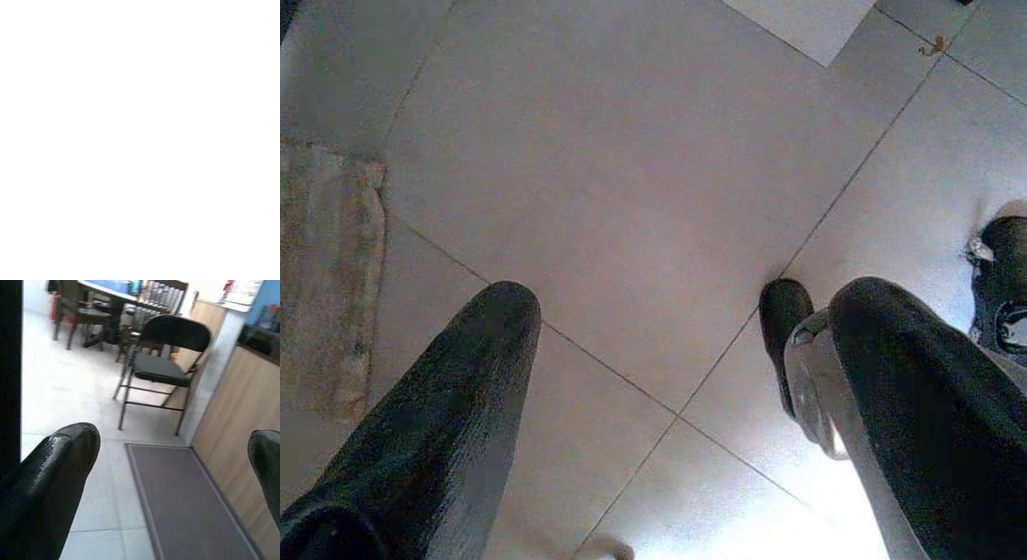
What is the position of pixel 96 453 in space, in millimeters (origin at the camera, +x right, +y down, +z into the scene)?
(-19, 15, 104)

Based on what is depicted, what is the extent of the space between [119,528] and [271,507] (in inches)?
37.42

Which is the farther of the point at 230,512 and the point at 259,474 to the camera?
the point at 230,512

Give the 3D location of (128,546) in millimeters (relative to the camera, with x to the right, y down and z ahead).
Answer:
(-42, 475, 891)

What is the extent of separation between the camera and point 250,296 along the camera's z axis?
3.665 feet

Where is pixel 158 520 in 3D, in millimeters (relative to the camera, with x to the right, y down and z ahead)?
(82, 424, 1002)

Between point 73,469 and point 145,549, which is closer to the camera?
point 73,469

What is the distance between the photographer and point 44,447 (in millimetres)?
73

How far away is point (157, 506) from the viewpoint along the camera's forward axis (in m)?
1.057

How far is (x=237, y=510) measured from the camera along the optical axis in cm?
110.8

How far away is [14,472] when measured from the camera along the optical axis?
2.56 inches

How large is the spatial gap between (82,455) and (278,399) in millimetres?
1036

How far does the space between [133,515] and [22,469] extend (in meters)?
1.010

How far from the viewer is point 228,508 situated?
1.142m

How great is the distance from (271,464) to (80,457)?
6.8cm

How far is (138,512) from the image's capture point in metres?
1.013

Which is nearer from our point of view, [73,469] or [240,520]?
[73,469]

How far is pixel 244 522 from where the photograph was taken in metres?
1.053

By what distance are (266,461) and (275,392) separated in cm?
101.5

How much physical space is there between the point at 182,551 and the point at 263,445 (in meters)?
0.967

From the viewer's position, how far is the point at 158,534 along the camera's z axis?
949mm
